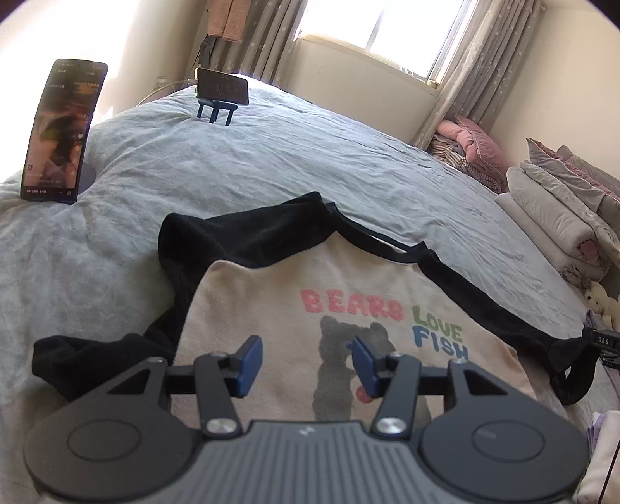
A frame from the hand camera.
Along the camera's viewing axis, the spot at pixel (536, 221) is 98.6 cm out.
The spot at pixel (451, 270) is at a depth of 37.4 cm.
The image puts the spot at pixel (205, 166) at a depth of 36.8 cm.
The direct distance between the spot at pixel (451, 270) and the spot at pixel (138, 163) works out to 44.8 cm.
Seen from the camera, of the spot at pixel (202, 70) and the spot at pixel (529, 126) the further one is the spot at pixel (529, 126).
The camera's distance to the spot at pixel (138, 163) comes out to 31.0 cm.
